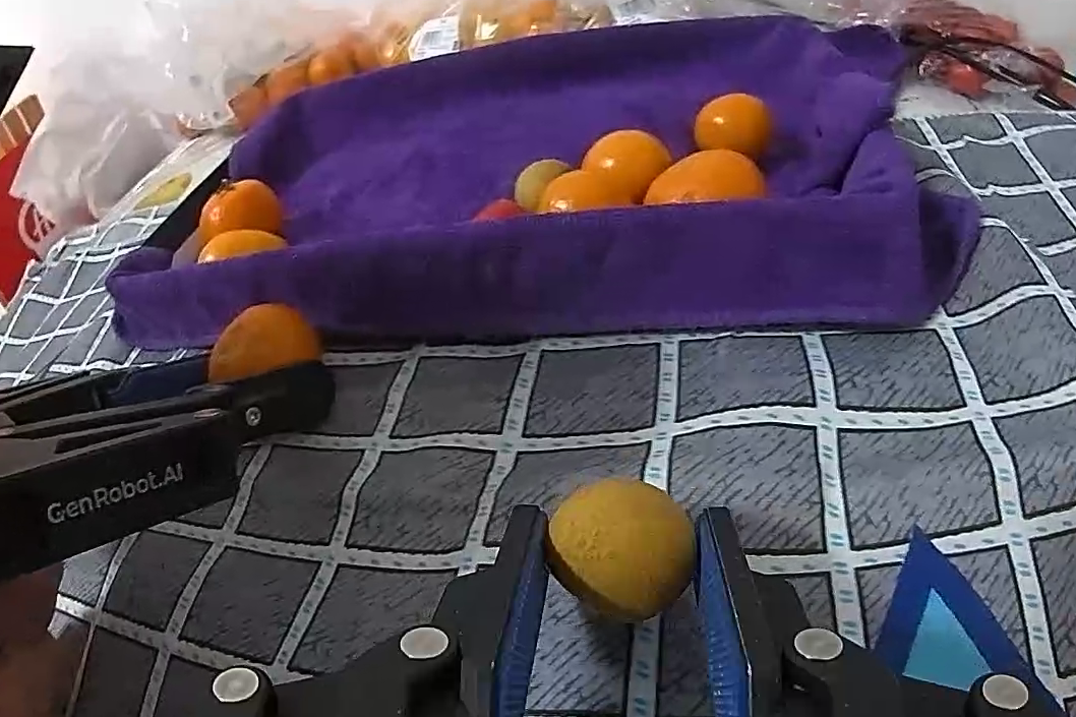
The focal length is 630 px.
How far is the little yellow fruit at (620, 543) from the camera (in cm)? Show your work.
Physical span ≈ 2.6 cm
Edges: (567, 498), (679, 594)
Apparent span = √((679 − 567)² + (594 − 498)²) = 148 px
Depth = focal length × physical span / apparent span = 630 × 2.6 / 148 = 11.1 cm
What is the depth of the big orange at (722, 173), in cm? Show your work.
Physical span ≈ 3.3 cm
Edges: (655, 179), (760, 171)
Apparent span = √((760 − 655)² + (179 − 171)²) = 105 px
Depth = focal length × physical span / apparent span = 630 × 3.3 / 105 = 19.8 cm
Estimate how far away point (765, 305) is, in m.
0.178
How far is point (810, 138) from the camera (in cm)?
23.3
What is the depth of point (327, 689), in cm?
6.8
